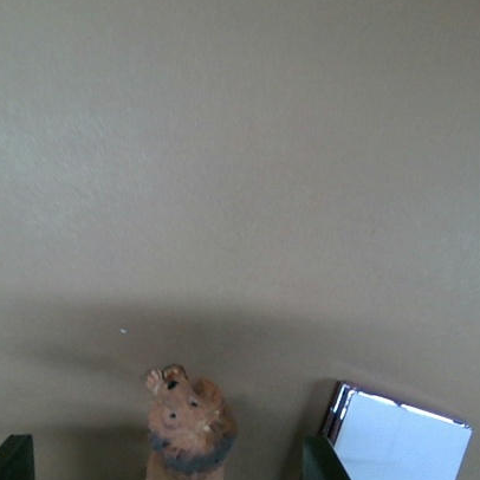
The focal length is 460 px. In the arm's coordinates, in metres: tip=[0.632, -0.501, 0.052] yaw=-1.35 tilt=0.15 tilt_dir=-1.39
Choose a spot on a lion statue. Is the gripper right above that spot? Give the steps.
Lion statue: pixel (187, 456)
Where the gripper would land: (170, 446)
Error right in the picture ≈ 0.005 m
Error up in the picture ≈ -0.001 m
Picture right, in the arm's axes = (cos(yaw), sin(yaw)) = (cos(-1.35), sin(-1.35)) = (0.219, -0.976)
Picture up, in the arm's axes = (-sin(yaw), cos(yaw)) = (0.976, 0.219)
Move = error right × picture right + error up × picture up = 0.005 × (0.219, -0.976) + (-0.001) × (0.976, 0.219) = (0.000, -0.005) m
New position = tip + move = (0.632, -0.501) + (0.000, -0.005) = (0.632, -0.506) m
Distance to move = √(0.000² + (-0.005)²) = 0.005 m
Lined up (within 0.02 m)? 0.005 < 0.02, so yes
